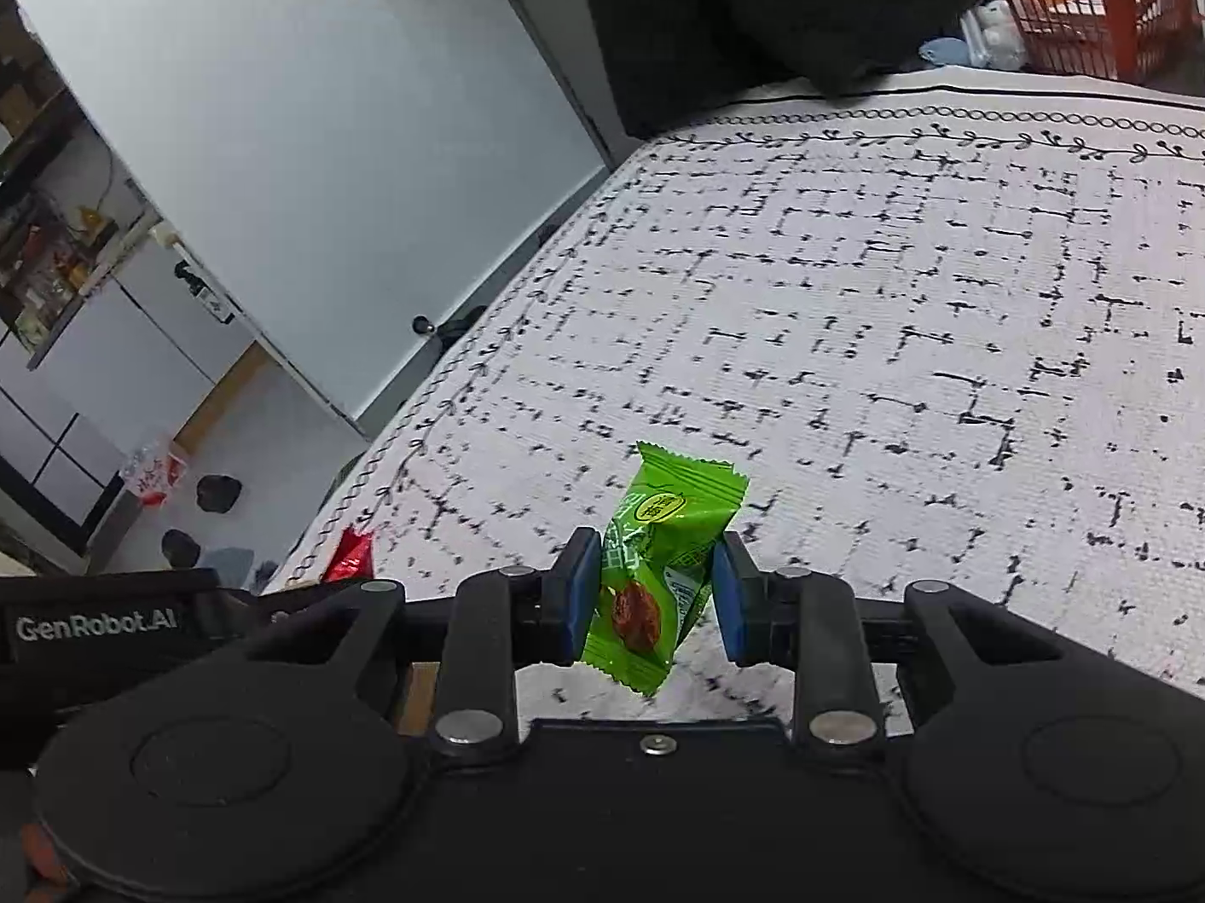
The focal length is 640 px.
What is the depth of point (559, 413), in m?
0.372
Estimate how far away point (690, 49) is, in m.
0.469
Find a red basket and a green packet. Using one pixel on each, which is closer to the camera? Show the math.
Red basket: pixel (1130, 30), depth ~ 29.8 cm
Green packet: pixel (680, 504), depth ~ 14.7 cm
Comparison: 14.7 < 29.8
Closer: green packet
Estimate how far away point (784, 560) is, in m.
0.244
